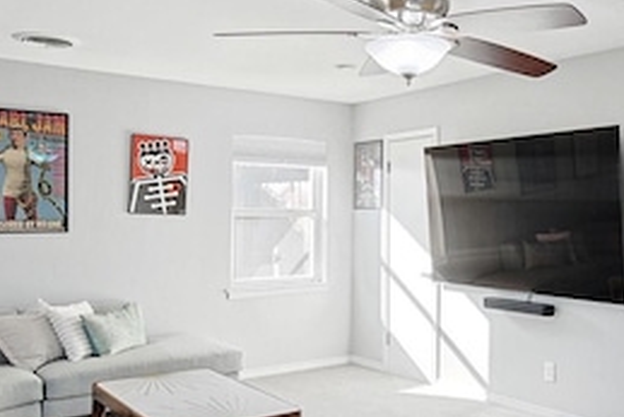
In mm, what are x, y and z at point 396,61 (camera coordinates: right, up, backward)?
(337, 565, -2931)

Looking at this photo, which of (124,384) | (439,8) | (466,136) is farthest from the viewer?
(466,136)

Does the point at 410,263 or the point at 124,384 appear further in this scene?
the point at 410,263

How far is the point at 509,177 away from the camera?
4.93 meters

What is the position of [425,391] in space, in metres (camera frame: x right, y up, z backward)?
(0.88, -1.40, -5.74)

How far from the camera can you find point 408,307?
6261 millimetres

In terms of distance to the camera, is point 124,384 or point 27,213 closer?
point 124,384

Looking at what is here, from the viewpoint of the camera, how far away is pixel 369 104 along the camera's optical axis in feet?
22.2

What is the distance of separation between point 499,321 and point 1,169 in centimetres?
353

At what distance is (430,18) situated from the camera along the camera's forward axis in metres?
2.92

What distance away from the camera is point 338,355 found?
6.91 m

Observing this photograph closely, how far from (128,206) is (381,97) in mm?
2209

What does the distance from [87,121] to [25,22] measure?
1447 millimetres

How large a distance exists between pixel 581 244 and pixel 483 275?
915mm

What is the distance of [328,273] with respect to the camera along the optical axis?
6.86 m

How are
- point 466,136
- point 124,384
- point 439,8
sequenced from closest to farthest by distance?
point 439,8
point 124,384
point 466,136

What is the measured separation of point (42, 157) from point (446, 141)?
2.85 meters

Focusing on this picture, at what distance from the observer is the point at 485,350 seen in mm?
5439

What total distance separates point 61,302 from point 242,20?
8.74ft

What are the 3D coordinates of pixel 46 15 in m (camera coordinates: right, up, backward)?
(-1.31, 0.99, -4.26)

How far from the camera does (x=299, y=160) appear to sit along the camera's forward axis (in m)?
6.77

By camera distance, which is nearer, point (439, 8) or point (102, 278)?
point (439, 8)

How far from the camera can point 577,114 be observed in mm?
4690
